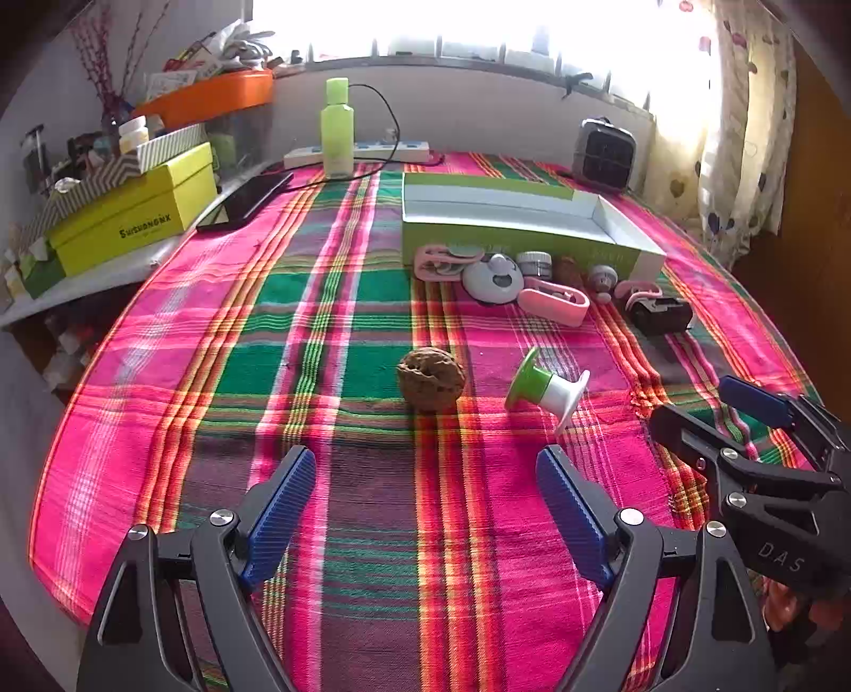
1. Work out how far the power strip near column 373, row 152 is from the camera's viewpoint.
45.8 cm
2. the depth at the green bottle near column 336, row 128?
35.2 cm
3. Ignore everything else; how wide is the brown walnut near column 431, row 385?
3.1 cm
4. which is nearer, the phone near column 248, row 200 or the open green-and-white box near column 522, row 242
the open green-and-white box
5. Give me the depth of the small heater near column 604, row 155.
42.9 cm
